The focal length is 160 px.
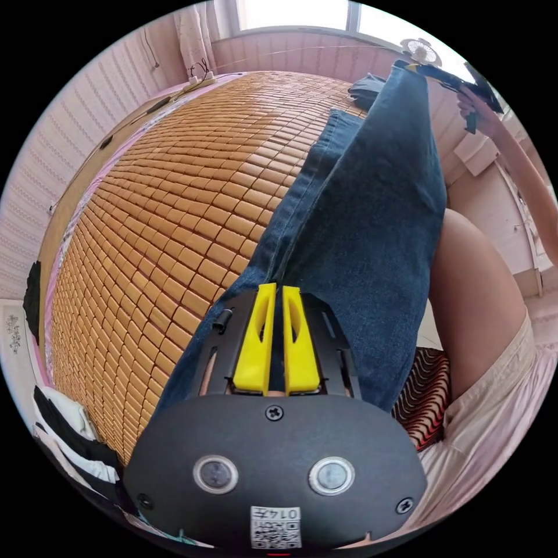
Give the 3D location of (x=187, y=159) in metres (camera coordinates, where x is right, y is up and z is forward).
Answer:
(-0.261, 0.344, 0.320)

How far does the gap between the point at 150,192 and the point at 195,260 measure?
28.1 centimetres

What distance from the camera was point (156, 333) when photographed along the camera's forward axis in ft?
0.802

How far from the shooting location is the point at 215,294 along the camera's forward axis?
25.6 cm

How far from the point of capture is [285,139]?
1.042 feet

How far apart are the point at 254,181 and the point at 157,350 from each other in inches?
15.05

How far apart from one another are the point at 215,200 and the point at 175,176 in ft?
0.600

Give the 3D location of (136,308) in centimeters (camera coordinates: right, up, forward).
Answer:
(-30.8, -4.9, 26.0)

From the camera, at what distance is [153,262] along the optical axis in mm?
278

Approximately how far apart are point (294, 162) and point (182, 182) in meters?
0.272

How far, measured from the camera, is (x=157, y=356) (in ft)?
0.771

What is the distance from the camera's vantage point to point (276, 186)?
0.938ft

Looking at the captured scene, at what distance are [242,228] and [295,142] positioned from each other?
279 mm

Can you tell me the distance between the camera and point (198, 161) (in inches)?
12.45

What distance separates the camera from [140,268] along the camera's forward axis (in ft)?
0.906

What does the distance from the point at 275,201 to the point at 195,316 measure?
0.819ft

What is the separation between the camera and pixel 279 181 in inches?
11.34

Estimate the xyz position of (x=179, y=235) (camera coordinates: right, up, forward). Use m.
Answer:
(-0.209, 0.100, 0.284)
